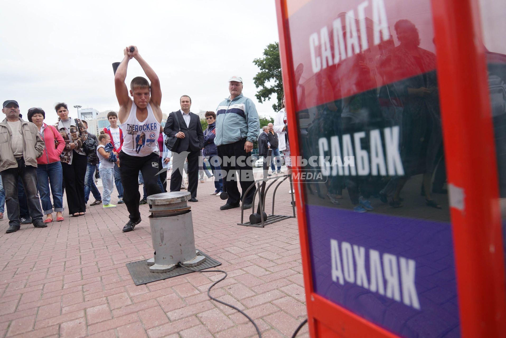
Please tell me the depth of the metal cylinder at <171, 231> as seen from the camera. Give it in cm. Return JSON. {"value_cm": 394.8}
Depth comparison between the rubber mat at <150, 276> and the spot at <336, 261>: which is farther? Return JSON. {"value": "rubber mat at <150, 276>"}
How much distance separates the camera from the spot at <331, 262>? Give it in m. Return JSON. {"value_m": 2.600}
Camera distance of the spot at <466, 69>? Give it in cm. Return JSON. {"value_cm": 213.6}
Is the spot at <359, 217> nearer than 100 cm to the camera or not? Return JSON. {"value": false}
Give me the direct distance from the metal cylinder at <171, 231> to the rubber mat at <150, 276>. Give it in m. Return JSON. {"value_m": 0.409}
